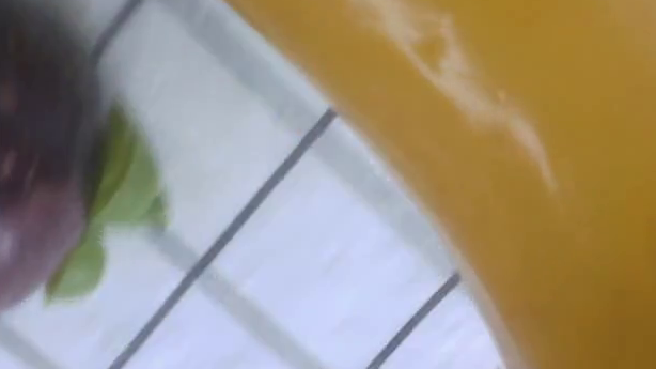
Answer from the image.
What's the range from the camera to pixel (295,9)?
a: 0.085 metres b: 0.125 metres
a
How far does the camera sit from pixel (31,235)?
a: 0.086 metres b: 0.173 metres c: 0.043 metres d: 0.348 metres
b
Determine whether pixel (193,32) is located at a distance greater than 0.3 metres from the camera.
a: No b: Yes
a
